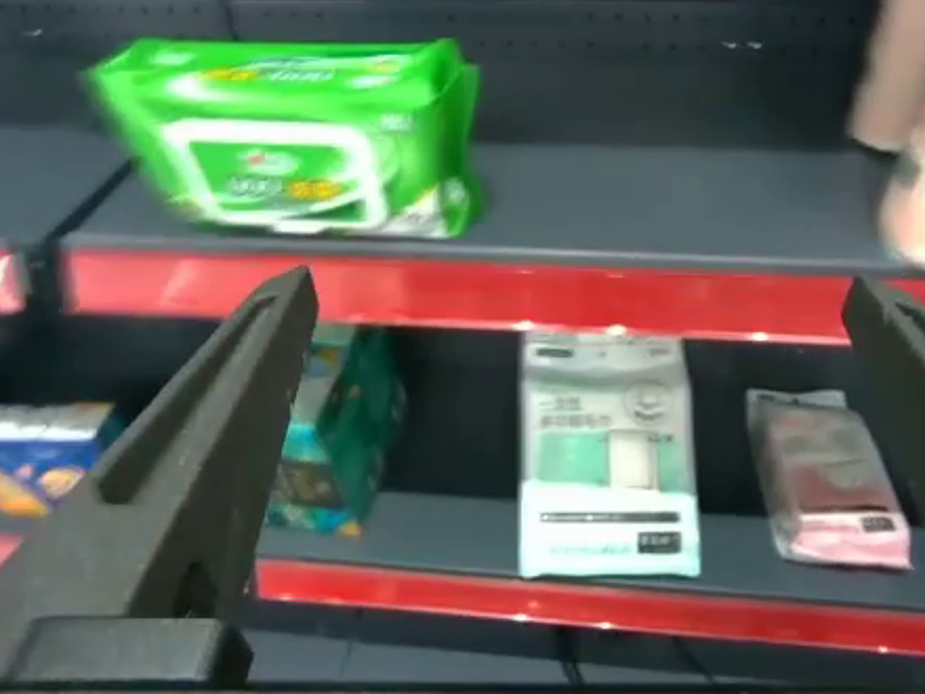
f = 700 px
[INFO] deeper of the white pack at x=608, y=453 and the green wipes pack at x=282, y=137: white pack
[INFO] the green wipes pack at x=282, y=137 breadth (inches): 4.0
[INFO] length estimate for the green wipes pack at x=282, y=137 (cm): 18.8
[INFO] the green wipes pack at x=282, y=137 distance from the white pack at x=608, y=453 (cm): 42.6
